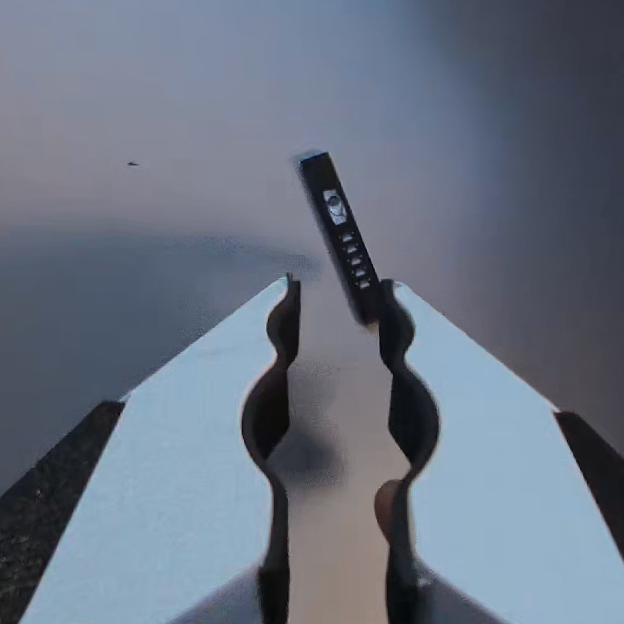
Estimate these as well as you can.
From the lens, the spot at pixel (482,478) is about 8 centimeters away.
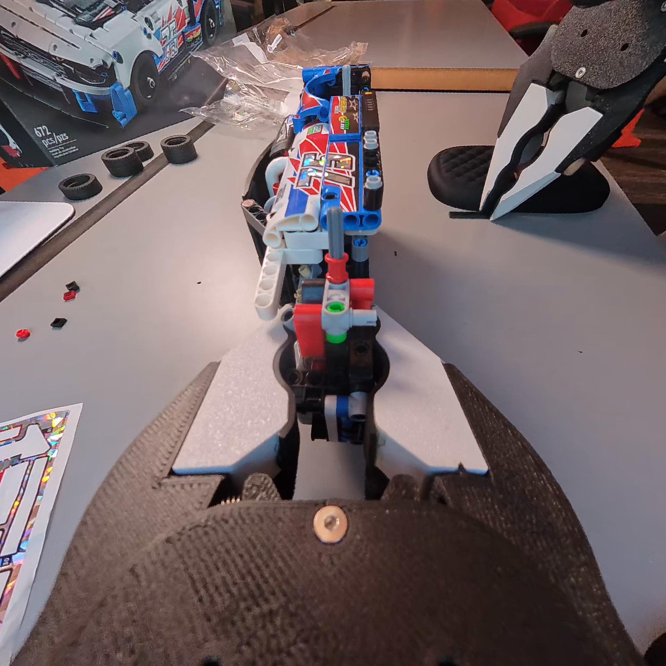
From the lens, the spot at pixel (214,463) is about 6 centimeters away.
